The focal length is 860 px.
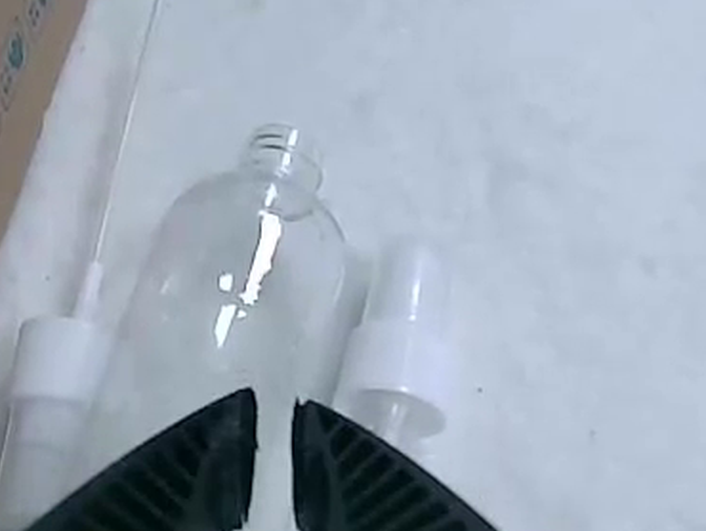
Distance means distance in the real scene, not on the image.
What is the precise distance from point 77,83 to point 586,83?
149mm

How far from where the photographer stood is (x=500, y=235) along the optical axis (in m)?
0.228

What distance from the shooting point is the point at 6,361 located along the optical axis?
20.0cm

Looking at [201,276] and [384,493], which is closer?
[384,493]

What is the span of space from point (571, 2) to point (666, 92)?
1.71 inches

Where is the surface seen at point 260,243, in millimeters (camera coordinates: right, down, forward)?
(-23, -6, 216)

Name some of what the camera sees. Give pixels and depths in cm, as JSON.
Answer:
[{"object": "uncapped bottle", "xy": [252, 254], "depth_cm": 21.4}, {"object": "long tube", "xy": [46, 390], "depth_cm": 18.2}]

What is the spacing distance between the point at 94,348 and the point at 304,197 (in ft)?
0.220

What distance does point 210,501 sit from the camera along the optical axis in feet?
0.393

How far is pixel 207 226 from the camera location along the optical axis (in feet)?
0.711

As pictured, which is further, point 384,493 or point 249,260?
point 249,260

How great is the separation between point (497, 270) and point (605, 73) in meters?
0.080

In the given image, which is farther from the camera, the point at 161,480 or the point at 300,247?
the point at 300,247

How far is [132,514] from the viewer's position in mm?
105

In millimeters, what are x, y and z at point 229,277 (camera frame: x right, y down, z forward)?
(-30, 3, 210)

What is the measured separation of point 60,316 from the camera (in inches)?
8.16

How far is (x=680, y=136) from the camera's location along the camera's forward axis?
0.820 ft

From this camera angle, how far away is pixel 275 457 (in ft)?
0.630
